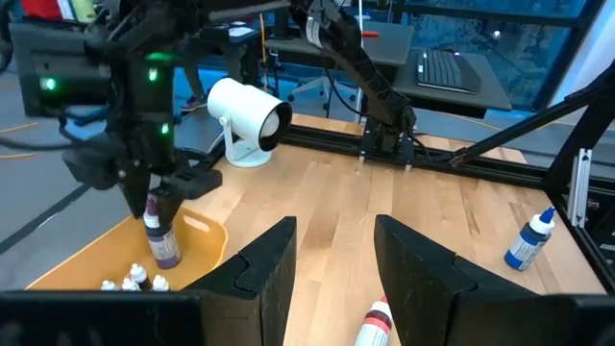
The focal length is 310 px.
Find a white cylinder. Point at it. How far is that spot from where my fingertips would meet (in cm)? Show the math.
Where the fingertips would meet: at (338, 230), depth ≈ 11.0 cm
White cylinder: at (248, 114), depth ≈ 61.6 cm
Forward = object depth − fingertip depth = 61.6 − 11.0 = 50.6 cm
Right of the fingertips ≈ -13.2 cm
Down from the fingertips ≈ -14.1 cm
Distance = √(forward² + right² + down²) = √(50.6² + (-13.2)² + (-14.1)²) = 54.2 cm
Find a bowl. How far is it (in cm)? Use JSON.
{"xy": [197, 239], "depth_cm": 46.9}
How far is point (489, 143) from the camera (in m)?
0.676
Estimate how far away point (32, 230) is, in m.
1.633
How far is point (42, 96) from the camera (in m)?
0.263
